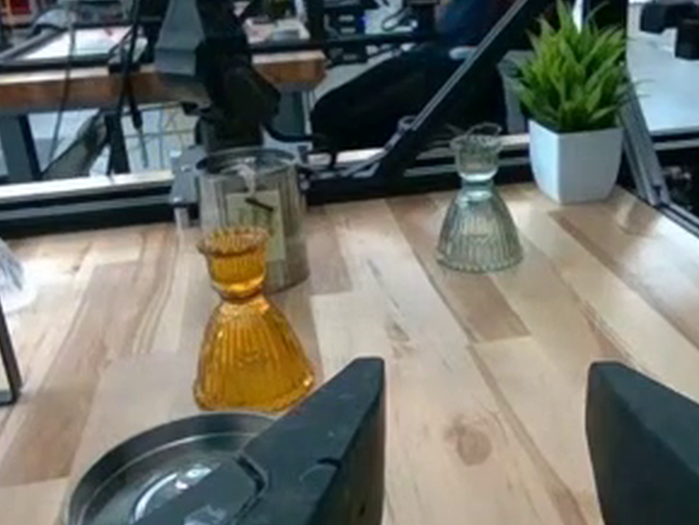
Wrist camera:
pixel [218, 27] distance from viewpoint: 0.684 m
camera-nearest of pixel [475, 61] and pixel [279, 61]: pixel [475, 61]
camera depth of pixel [509, 235]: 0.609 m
pixel [247, 272] camera distance: 0.439 m
depth reading for pixel [458, 119]: 0.808 m
measured distance pixel [226, 397] to pixel [475, 61]: 0.438 m
depth at pixel [226, 397]: 0.451 m
